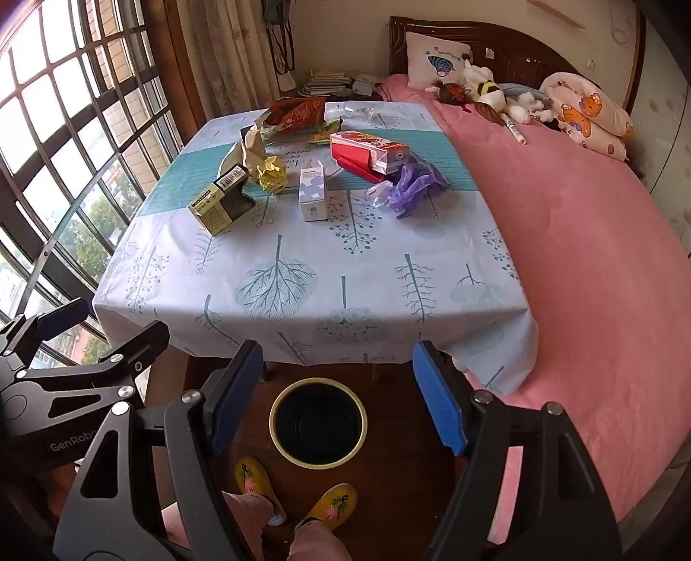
Tell me the distance from the viewpoint to the spot at (149,393). Answer in mm. Answer: 544 mm
Would you say the spot at (402,386) lies more than 510 mm from where the camera is? Answer: Yep
Which is the far one, the spot at (426,264) or the spot at (391,47)? Answer: The spot at (391,47)
Is the gap between the camera and the spot at (312,251) smaller than 800 mm? Answer: Yep
Estimate how far from the lens the spot at (294,349) is. Answer in mm. Answer: 346 mm
Give an estimate of the distance between the spot at (402,386) and the spot at (294,349). Answer in mm. Answer: 601 mm
I'd like the distance from the camera to the spot at (511,400). Answer in mm. Answer: 335 mm
